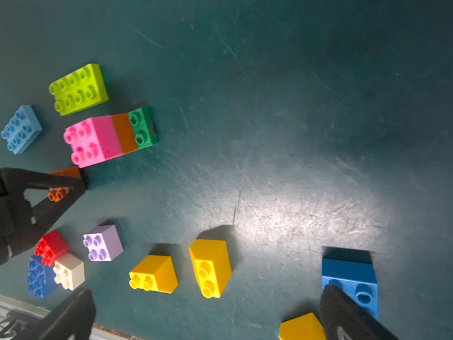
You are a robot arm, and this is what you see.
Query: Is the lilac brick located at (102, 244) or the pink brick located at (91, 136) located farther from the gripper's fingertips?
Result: lilac brick
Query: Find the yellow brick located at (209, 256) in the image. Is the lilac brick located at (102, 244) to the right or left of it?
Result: left
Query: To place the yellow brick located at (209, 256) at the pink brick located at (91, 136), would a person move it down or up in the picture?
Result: up
